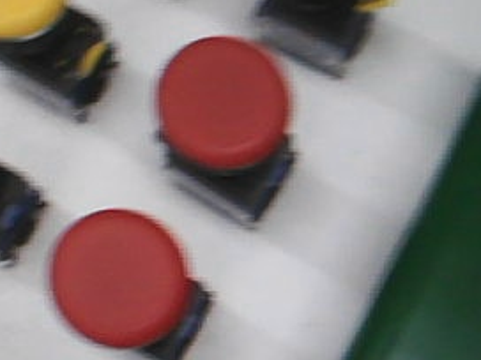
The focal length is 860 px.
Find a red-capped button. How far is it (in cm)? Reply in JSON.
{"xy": [117, 272], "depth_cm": 22.6}
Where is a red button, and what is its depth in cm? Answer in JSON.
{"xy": [223, 90], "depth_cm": 23.4}
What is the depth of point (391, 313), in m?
0.23
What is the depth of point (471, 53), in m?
0.31
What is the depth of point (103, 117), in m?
0.31
